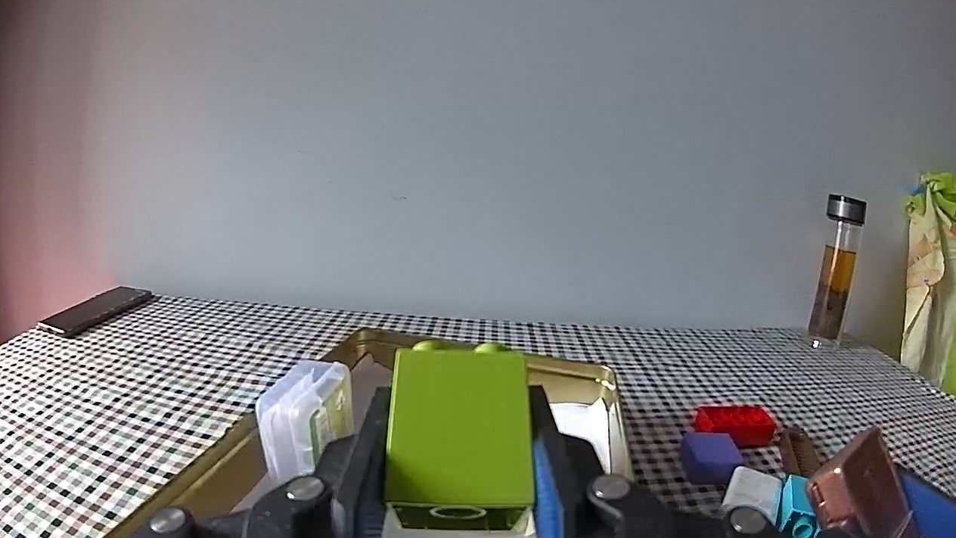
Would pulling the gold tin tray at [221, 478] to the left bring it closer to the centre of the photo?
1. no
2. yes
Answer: 1
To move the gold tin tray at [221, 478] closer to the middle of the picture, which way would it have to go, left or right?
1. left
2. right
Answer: 2
